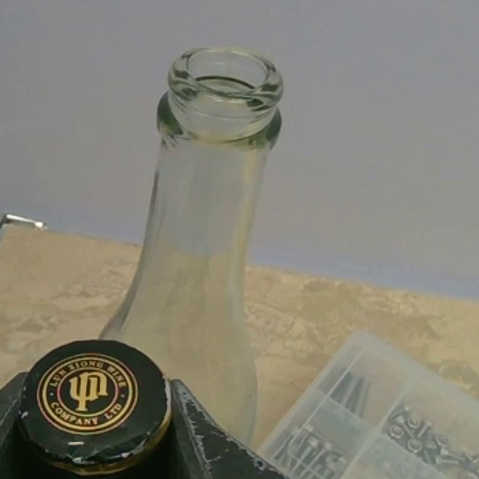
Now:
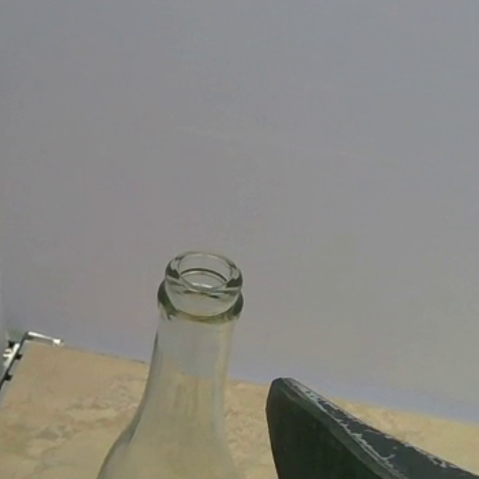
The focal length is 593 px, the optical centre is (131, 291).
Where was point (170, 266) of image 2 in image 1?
[175, 67]
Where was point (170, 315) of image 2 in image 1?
[175, 139]
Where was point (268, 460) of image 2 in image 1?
[278, 349]
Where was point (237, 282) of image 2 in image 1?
[275, 89]
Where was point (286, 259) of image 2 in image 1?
[304, 118]
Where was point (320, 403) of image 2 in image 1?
on the gripper
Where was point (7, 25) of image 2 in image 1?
out of view
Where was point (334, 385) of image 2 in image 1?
[350, 266]
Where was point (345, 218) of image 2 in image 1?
[378, 63]
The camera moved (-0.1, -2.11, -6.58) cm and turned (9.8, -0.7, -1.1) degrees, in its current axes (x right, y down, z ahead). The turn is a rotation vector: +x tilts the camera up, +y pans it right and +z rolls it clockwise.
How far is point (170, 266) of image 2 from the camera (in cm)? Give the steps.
In image 1: (175, 67)
Lens distortion: small
Without the rotation = (175, 67) rotated by (-9.8, 0.7, 1.1) degrees = (183, 178)
Disparity in y = 178 - 266 = -88 px
Pixels from centre = 178 - 291 = -113 px
Depth = (focal length * move down - pixels from centre * move ahead) / disparity = (593 * (-2.11) - (-113) * (-6.58)) / (-88) = (-1251.23 - 743.54) / (-88) = -1994.77 / (-88) = 22.7 cm
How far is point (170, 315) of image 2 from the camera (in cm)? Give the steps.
In image 1: (175, 139)
Lens distortion: small
Without the rotation = (175, 139) rotated by (-9.8, 0.7, 1.1) degrees = (183, 244)
Disparity in y = 244 - 315 = -71 px
Pixels from centre = 244 - 291 = -47 px
Depth = (focal length * move down - pixels from centre * move ahead) / disparity = (593 * (-2.11) - (-47) * (-6.58)) / (-71) = (-1251.23 - 309.26) / (-71) = -1560.49 / (-71) = 22.0 cm
